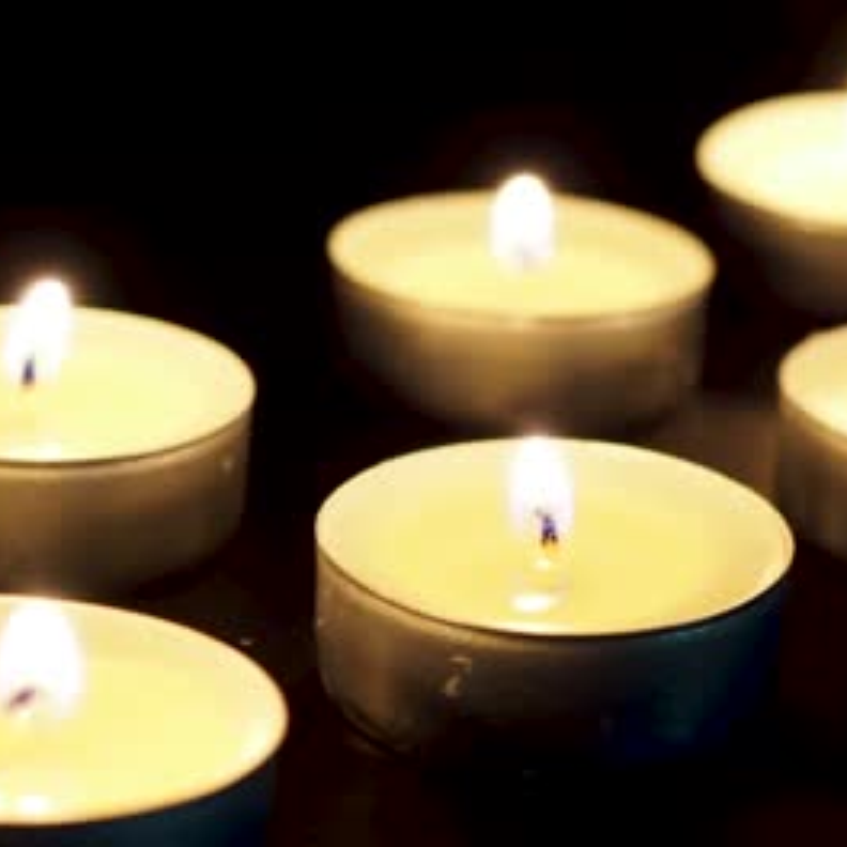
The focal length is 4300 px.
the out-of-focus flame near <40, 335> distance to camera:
37.8 centimetres
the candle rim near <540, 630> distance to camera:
33.4 centimetres
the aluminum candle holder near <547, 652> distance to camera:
33.1 centimetres
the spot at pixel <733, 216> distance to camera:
43.8 centimetres
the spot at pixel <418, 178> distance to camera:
48.2 centimetres
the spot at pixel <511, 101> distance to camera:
50.1 centimetres
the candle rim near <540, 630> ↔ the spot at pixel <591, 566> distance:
3.3 centimetres
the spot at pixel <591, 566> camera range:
36.6 centimetres
